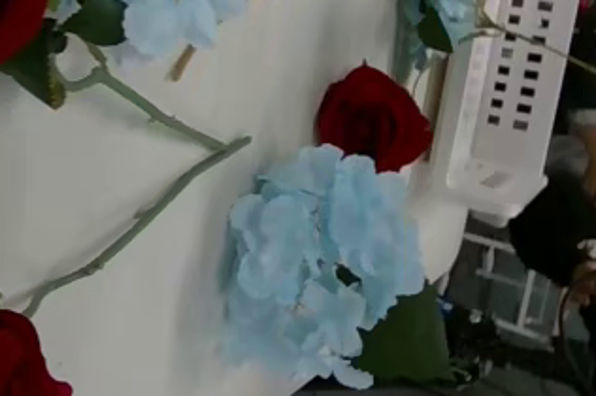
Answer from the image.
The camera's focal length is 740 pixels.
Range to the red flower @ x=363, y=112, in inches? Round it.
23 in.
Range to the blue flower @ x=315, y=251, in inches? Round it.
19 in.
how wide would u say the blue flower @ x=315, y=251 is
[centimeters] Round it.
12 cm.
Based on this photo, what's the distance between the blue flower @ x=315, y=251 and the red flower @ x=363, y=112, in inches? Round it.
5 in.
